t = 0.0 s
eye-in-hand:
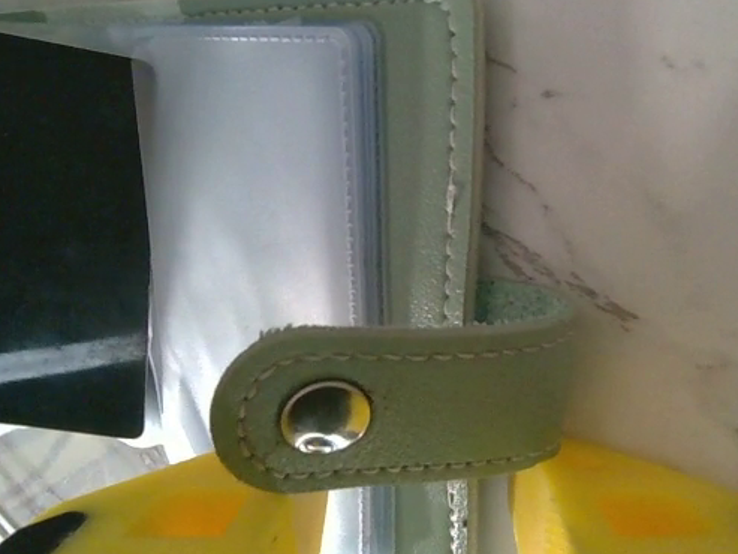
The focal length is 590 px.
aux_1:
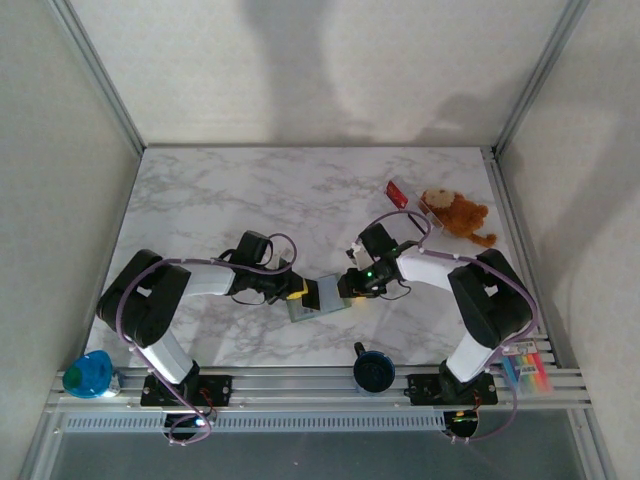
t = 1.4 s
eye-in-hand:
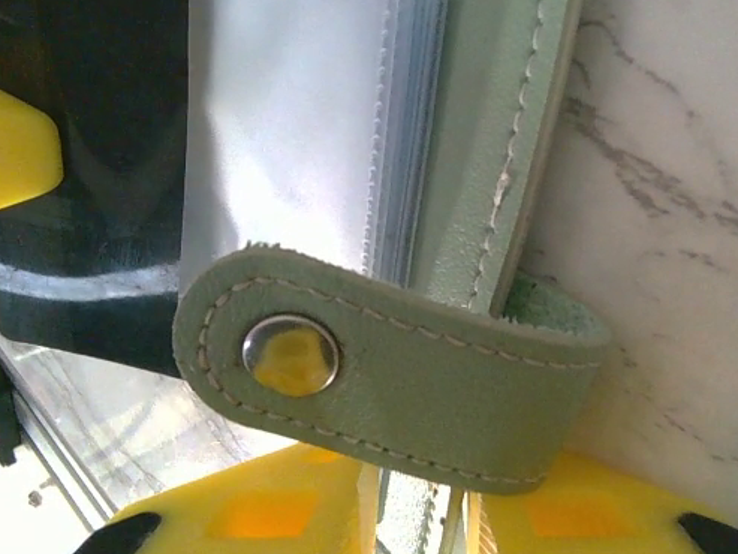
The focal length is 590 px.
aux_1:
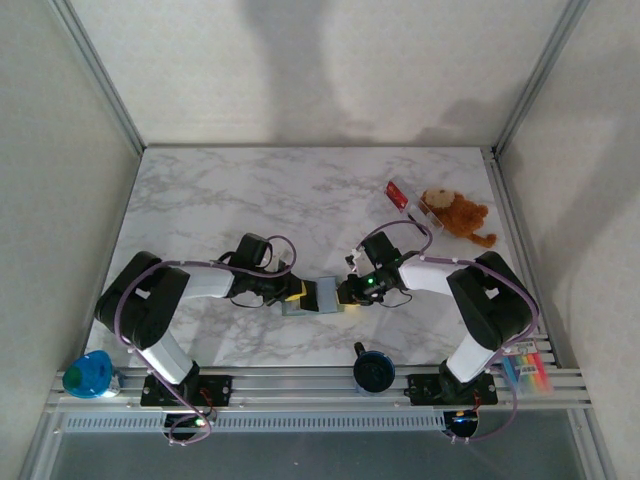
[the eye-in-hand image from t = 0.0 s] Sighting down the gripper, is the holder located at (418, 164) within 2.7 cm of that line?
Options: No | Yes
No

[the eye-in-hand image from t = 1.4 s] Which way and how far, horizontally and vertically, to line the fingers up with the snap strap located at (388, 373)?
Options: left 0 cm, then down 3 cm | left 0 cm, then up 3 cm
left 0 cm, then up 3 cm

